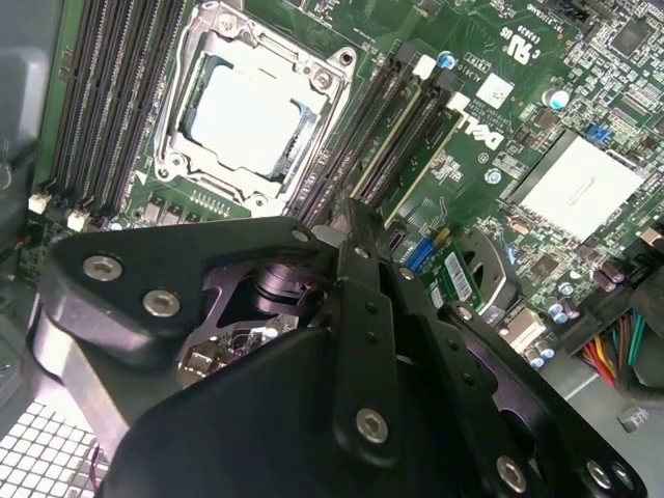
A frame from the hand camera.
How far away from the viewer does the spot at (584, 136) sit, in metres? Leave out the unit. -> 0.196
What's the as-the-crow-flies distance from the spot at (305, 311) to the spot at (313, 171), in metres? Leave out the unit. -> 0.111
Which is closer to the camera if you compare the spot at (54, 180) and the spot at (305, 311)? -> spot at (305, 311)
Ranking the spot at (383, 125) and the spot at (159, 240) by distance from the camera, which comes out farther? -> spot at (383, 125)
